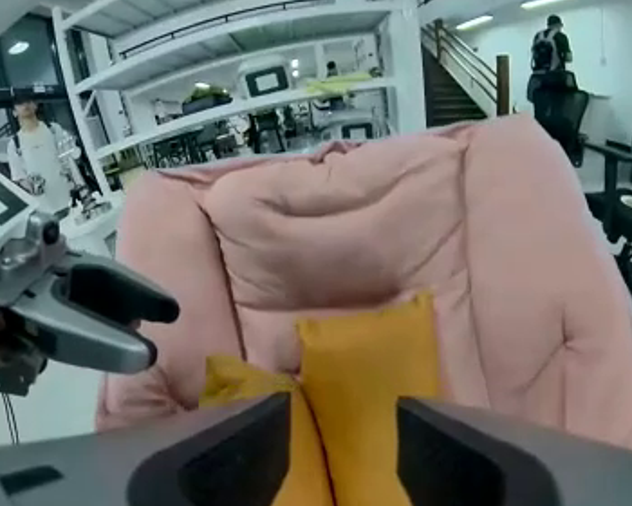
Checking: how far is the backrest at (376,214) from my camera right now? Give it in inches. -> 13.7
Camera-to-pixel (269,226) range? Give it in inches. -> 14.4
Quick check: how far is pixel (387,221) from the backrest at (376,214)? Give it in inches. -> 0.7
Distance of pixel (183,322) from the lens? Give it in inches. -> 13.7
